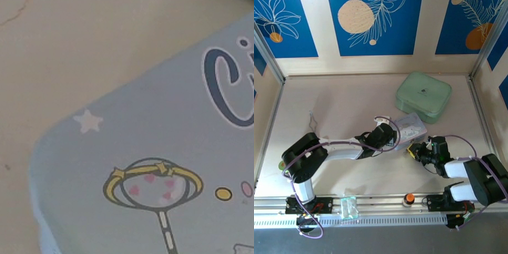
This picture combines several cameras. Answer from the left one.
[INFO] viewer distance to the surface at 120,71: 19.7 centimetres
[INFO] depth of the surface at 137,127: 11.0 centimetres
[INFO] depth separation the surface at 214,175 to the surface at 147,24: 10.6 centimetres
[INFO] the surface at 132,135 depth from viewpoint: 10.8 centimetres
[INFO] distance the surface at 120,71 to the surface at 147,24: 3.1 centimetres
